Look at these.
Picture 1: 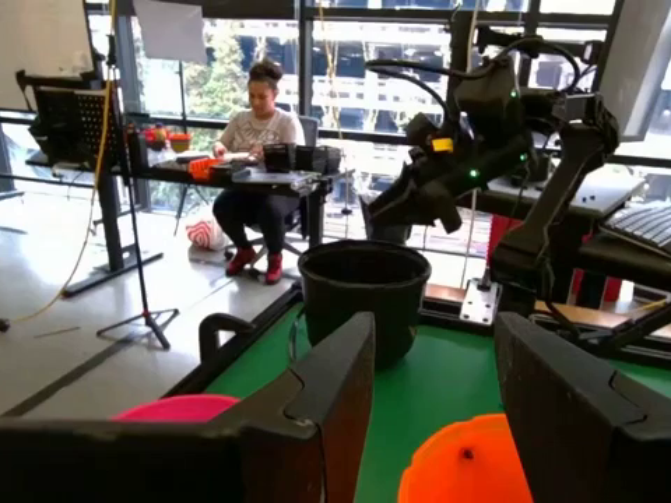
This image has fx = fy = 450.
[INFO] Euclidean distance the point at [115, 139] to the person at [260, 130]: 2.6 feet
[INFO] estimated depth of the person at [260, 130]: 8.9 feet
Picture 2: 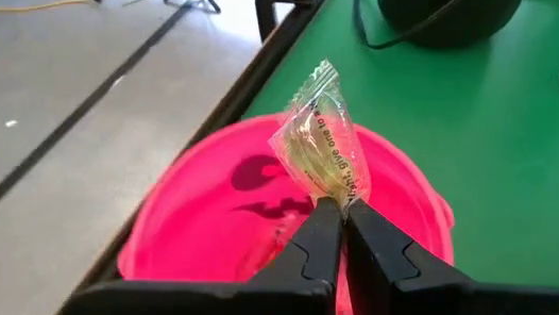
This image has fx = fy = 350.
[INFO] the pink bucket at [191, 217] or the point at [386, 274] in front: the point at [386, 274]
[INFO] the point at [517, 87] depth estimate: 1.1 feet
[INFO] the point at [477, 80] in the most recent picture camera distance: 1.1 feet
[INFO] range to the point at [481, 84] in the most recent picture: 1.1 feet
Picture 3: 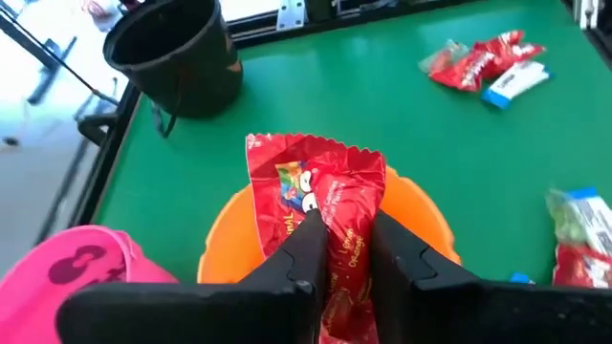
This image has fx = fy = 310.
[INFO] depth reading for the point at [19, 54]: 9.1 feet
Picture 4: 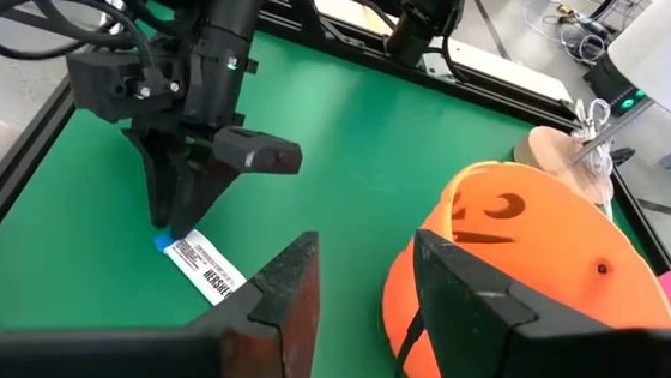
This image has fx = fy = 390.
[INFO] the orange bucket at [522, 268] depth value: 1.2 feet
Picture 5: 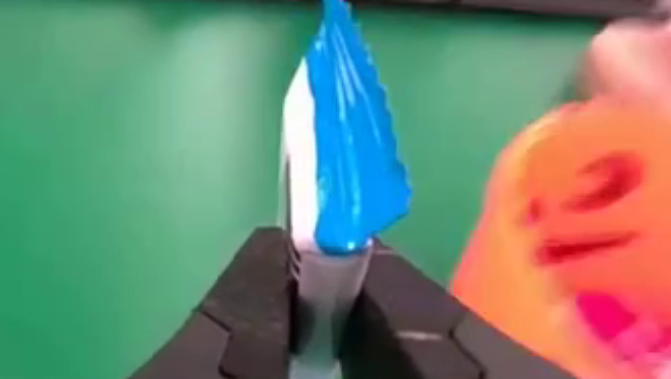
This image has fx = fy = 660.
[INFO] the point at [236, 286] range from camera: 0.3 feet
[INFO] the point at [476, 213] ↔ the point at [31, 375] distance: 0.9 feet
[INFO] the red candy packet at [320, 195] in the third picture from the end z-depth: 0.3 feet
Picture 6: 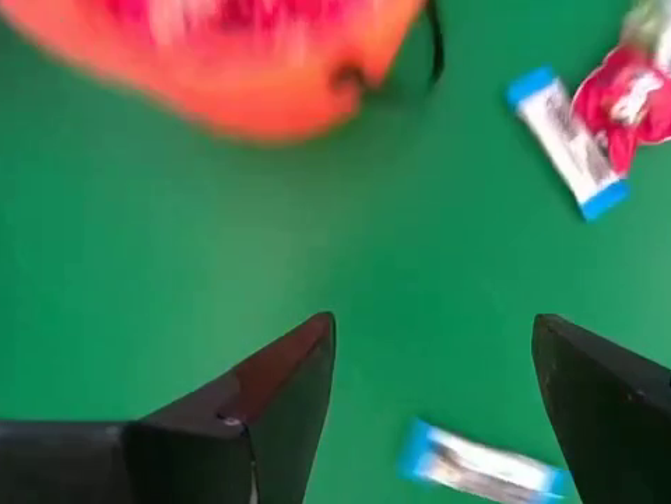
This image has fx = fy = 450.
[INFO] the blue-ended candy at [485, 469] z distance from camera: 0.9 feet
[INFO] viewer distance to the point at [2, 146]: 0.9 feet
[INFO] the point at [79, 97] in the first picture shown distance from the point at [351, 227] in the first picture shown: 6.1 feet
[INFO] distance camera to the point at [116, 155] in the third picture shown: 1.7 feet
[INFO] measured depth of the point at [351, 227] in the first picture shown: 11.1 feet
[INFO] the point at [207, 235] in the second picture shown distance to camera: 0.7 feet
